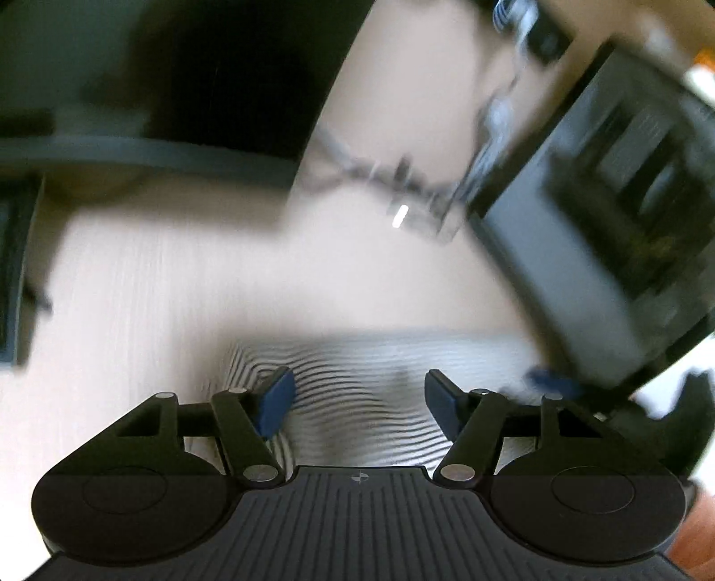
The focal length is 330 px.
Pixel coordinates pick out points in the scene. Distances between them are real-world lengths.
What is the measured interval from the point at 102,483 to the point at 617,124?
52.7 cm

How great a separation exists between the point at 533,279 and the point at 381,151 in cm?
26.8

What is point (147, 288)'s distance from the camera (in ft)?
0.635

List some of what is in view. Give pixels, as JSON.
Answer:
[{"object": "striped cloth", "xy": [358, 393]}]

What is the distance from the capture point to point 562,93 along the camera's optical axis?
38.7 cm

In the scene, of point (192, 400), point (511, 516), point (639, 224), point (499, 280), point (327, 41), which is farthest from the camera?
point (499, 280)

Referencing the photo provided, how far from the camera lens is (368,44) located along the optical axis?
30.0 cm

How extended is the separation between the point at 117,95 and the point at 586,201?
48.7 cm

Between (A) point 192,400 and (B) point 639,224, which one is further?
(B) point 639,224

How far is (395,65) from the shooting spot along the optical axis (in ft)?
1.078

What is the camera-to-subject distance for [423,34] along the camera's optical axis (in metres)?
0.299

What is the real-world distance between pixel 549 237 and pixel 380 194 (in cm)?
23.3

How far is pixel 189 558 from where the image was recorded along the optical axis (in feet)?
0.112

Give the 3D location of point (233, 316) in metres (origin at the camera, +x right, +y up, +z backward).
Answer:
(-0.082, -0.014, -0.216)

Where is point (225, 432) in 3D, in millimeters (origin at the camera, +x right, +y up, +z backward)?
(-32, -34, -74)

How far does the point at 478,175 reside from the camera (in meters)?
0.475

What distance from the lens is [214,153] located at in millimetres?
151

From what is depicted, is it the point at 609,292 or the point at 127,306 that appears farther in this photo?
the point at 609,292
